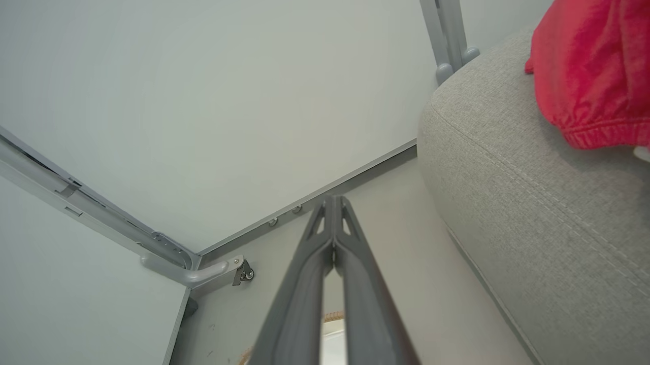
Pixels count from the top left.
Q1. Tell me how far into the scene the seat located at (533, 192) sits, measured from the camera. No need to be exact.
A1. It's roughly 8 inches from the lens.

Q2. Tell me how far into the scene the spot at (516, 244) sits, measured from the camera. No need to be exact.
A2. It's roughly 8 inches from the lens.

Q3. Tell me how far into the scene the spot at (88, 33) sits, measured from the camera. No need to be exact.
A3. It's roughly 18 inches from the lens.

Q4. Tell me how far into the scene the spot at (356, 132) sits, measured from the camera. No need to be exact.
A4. It's roughly 26 inches from the lens.

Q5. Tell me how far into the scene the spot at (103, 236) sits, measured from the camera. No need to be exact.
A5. It's roughly 24 inches from the lens.

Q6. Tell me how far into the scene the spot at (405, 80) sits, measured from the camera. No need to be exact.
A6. It's roughly 23 inches from the lens.

